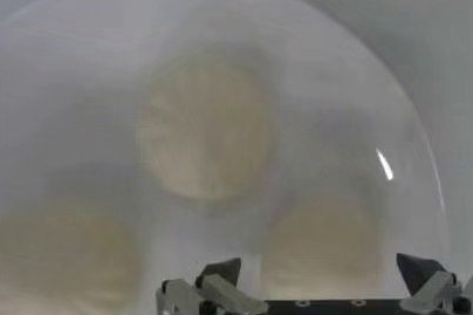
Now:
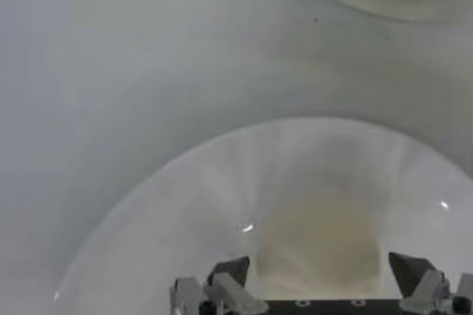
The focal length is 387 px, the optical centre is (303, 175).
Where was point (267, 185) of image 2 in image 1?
[147, 47]
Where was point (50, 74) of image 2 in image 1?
out of view
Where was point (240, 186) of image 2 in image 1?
[116, 45]
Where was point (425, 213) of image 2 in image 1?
[323, 85]
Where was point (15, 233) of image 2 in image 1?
out of view
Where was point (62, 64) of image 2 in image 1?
out of view
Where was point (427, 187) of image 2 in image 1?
[322, 54]
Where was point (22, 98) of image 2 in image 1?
out of view
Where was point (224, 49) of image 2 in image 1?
out of view
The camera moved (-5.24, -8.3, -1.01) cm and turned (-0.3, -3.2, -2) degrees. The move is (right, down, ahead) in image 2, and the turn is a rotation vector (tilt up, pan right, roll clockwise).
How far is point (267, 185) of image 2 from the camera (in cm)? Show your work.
Same point in image 1: (147, 47)
Lens distortion: small
With the camera's turn undone = (147, 47) rotated by (0.3, 3.2, 2) degrees = (176, 42)
Parallax in y = 42 - 185 = -143 px
Pixels from centre = 42 - 175 = -133 px
Depth = (focal length * move down - pixels from centre * move ahead) / parallax = (387 * (-8.3) - (-133) * (-1.01)) / (-143) = (-3212.1 - 134.33) / (-143) = -3346.43 / (-143) = 23.4 cm
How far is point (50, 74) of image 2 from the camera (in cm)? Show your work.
Same point in image 1: out of view, so can't triangulate
Depth by eye: about 21.7 cm
